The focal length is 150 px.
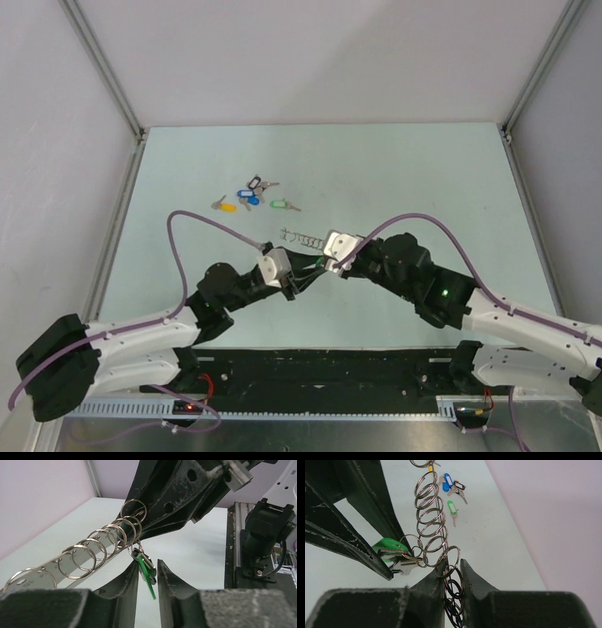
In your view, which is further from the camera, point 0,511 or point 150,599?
point 0,511

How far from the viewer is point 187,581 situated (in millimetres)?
383

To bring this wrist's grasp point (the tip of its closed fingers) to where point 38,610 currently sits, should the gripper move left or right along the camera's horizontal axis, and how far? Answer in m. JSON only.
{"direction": "left", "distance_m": 0.022}

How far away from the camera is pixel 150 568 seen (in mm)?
131

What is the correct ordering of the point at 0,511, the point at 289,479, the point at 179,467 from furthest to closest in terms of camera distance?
the point at 0,511 → the point at 289,479 → the point at 179,467

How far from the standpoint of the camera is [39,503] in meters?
0.603

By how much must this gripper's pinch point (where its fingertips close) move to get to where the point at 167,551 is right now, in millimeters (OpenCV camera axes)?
(58, 3, 322)

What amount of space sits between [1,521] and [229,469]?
68.4 cm

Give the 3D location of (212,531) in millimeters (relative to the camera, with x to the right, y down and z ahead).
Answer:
(218, -45, 524)

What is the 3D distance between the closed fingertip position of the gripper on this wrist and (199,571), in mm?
290

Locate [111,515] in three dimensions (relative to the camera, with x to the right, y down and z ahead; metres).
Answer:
(-0.169, -0.129, 0.676)

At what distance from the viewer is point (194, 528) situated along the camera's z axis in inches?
21.44

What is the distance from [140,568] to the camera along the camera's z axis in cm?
13.2

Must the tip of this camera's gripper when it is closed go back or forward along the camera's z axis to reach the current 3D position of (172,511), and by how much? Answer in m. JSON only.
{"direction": "back", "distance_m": 0.030}

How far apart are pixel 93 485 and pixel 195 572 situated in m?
0.750

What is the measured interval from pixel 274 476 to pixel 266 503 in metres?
0.327

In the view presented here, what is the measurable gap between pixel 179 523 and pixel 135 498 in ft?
0.196

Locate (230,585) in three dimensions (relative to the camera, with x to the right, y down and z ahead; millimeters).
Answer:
(199, 101, 366)

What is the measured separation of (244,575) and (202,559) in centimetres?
10.8

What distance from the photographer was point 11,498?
20.37 inches

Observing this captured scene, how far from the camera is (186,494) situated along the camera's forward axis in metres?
0.103

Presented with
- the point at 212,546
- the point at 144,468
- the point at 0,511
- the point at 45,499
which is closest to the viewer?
the point at 144,468

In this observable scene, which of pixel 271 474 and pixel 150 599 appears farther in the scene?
pixel 271 474

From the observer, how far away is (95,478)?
826 millimetres

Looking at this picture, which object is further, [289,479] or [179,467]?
[289,479]

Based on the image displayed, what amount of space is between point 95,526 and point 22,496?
0.271 meters

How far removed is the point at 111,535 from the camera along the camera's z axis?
111mm
